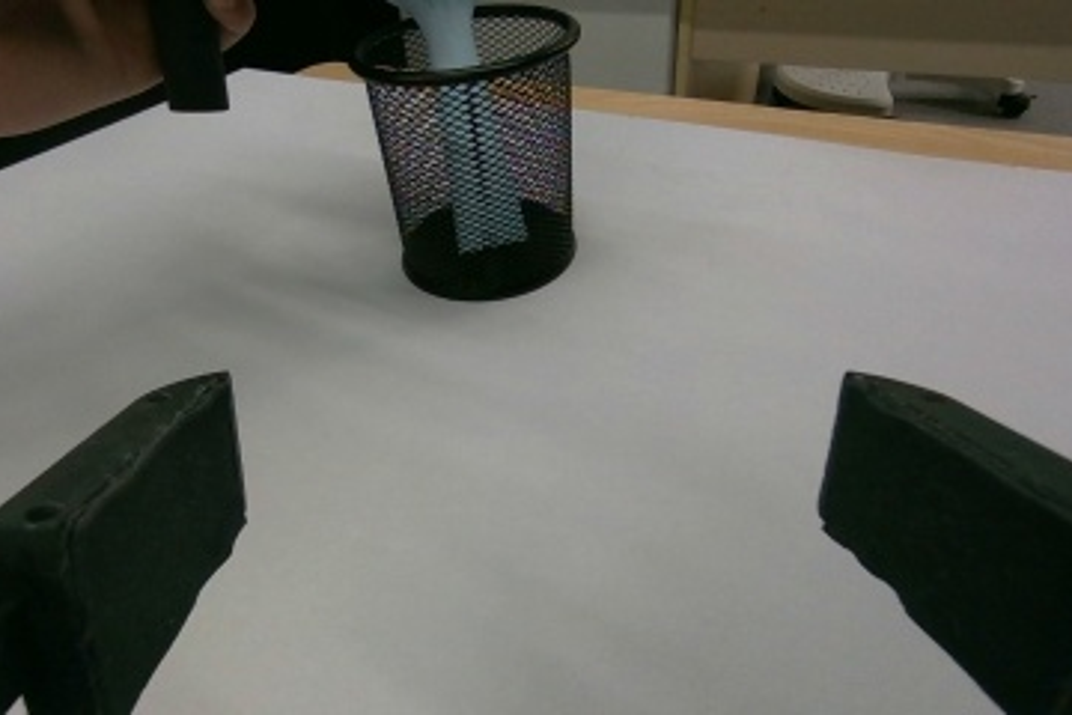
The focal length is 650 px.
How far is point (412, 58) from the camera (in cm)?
27.3
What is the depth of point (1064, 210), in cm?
28.1
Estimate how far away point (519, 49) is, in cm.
27.1
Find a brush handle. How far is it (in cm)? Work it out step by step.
Position in the image: (186, 96)
Edges: (159, 59), (218, 51)
Size in pixels = √((218 − 159)² + (59 − 51)²) = 60 px
Real size ≈ 2.2 cm
Depth = focal length × real size ÷ size in pixels = 650 × 2.2 ÷ 60 = 23.8 cm
